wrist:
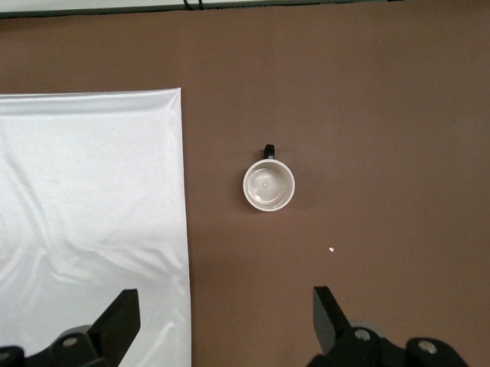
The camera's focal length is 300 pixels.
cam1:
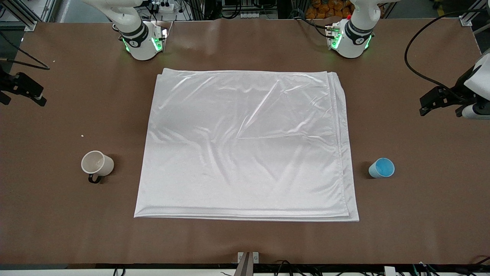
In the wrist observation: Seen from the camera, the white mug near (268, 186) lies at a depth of 62.0 cm.
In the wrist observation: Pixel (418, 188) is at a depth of 62.7 cm.
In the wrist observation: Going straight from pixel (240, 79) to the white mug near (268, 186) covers 23.2 cm.
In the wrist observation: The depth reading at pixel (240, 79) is 62.1 cm.
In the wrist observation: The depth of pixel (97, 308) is 61.6 cm.
